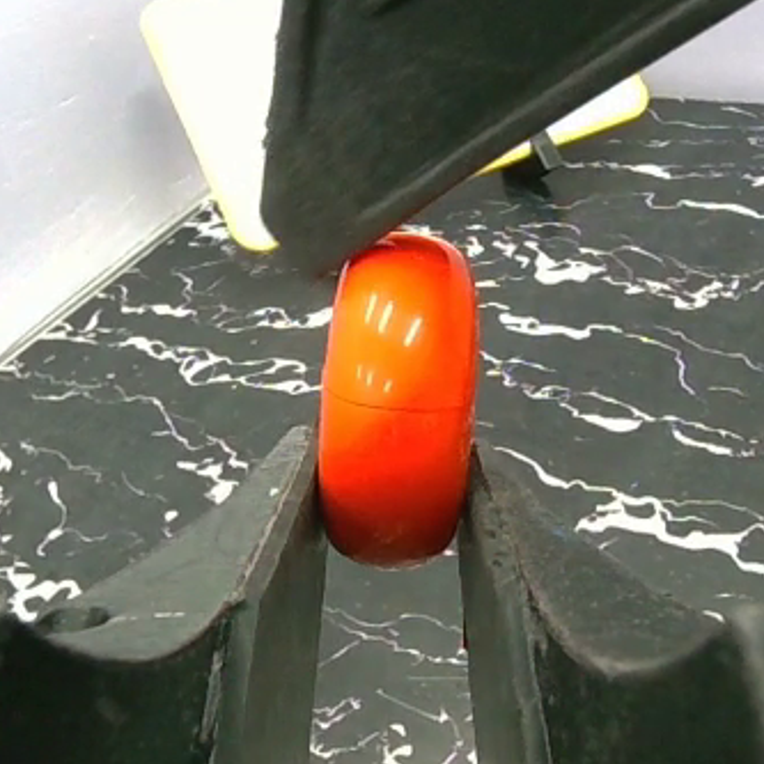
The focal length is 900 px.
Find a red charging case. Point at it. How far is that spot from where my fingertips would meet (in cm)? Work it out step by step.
Where the fingertips would meet: pixel (392, 462), depth ≈ 14.9 cm
Red charging case: pixel (398, 395), depth ≈ 11.3 cm
Forward = object depth − fingertip depth = 11.3 − 14.9 = -3.6 cm
Right of the fingertips ≈ 0.1 cm
Down from the fingertips ≈ -1.3 cm
Total distance = √(forward² + right² + down²) = √((-3.6)² + 0.1² + (-1.3)²) = 3.8 cm
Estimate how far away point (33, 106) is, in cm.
57.9
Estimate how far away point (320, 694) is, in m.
0.334
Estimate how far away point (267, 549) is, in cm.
9.6
